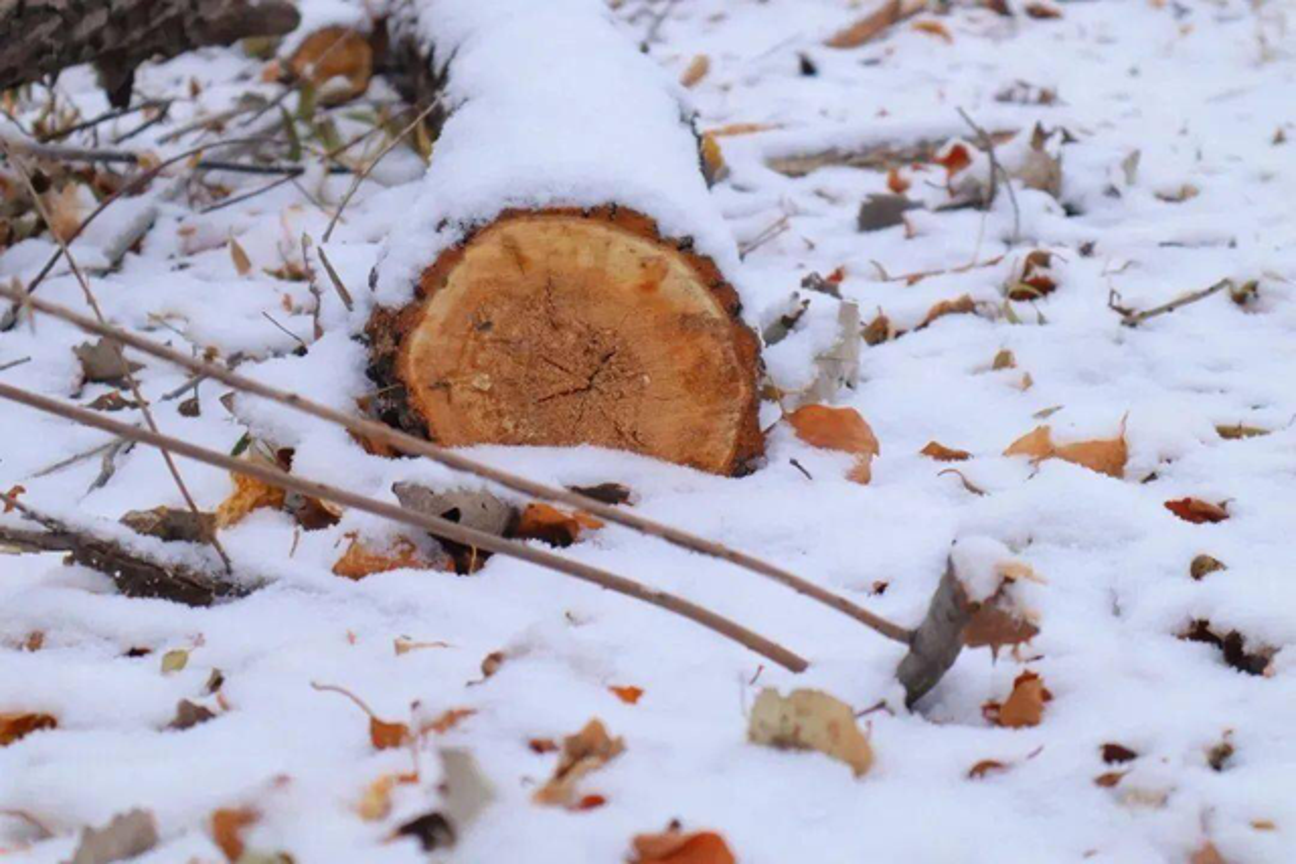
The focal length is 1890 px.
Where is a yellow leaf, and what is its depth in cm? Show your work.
Position in the image: (811, 727)
Edge pixels: (752, 707), (871, 747)
Size in pixels = √((871 - 752)² + (747 - 707)²) = 126 px
Actual size ≈ 6.0 cm
Depth = focal length × actual size / size in pixels = 1890 × 6.0 / 126 = 90.0 cm
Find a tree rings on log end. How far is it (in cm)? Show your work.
Position in the image: (572, 342)
Edge pixels: (369, 322), (758, 363)
Size in pixels = √((758 - 369)² + (363 - 322)²) = 391 px
Actual size ≈ 23.8 cm
Depth = focal length × actual size / size in pixels = 1890 × 23.8 / 391 = 115.0 cm
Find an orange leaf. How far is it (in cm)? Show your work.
Position in the image: (379, 559)
Edge pixels: (333, 565), (426, 557)
Size in pixels = √((426 - 333)² + (565 - 557)²) = 93 px
Actual size ≈ 5.3 cm
Depth = focal length × actual size / size in pixels = 1890 × 5.3 / 93 = 107.7 cm
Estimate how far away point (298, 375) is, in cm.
119.6
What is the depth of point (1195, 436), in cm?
120.3
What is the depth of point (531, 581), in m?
1.055
